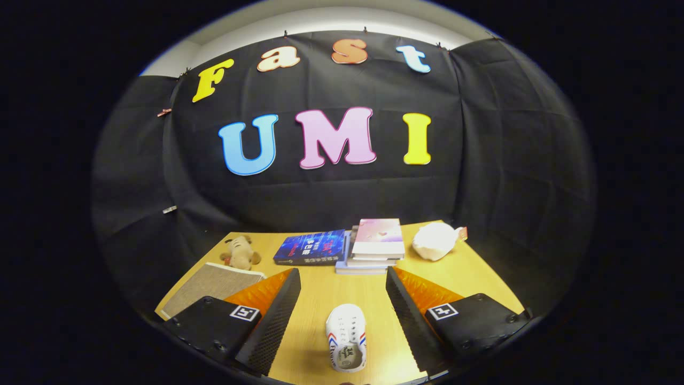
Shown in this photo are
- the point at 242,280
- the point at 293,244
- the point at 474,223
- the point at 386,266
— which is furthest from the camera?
the point at 474,223

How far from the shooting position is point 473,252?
20.66 inches

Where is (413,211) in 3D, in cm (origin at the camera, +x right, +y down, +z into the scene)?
(37.2, 7.7, 93.5)

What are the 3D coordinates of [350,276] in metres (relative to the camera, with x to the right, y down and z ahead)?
(0.012, 0.286, 0.516)

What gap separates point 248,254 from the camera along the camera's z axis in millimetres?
585

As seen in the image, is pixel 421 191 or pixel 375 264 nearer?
pixel 375 264

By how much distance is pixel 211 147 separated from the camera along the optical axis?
0.707 meters

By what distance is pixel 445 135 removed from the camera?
0.819m

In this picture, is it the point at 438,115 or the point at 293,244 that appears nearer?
the point at 293,244

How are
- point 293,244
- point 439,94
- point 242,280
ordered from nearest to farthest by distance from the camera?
1. point 242,280
2. point 293,244
3. point 439,94

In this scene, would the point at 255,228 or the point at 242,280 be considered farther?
the point at 255,228

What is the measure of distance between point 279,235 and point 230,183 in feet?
1.376

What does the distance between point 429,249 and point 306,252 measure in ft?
1.382

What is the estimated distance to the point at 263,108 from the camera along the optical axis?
684mm

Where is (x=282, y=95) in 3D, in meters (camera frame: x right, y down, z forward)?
(-0.315, -0.582, 0.676)

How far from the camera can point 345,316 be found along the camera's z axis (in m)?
0.311

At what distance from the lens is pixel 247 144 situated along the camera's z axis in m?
0.732

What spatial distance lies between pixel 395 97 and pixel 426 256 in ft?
2.799

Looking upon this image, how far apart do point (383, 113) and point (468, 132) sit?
556 mm

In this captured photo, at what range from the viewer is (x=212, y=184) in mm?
782

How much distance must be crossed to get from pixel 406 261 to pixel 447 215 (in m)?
0.607

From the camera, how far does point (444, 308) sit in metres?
0.063

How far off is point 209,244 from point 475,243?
5.661 feet
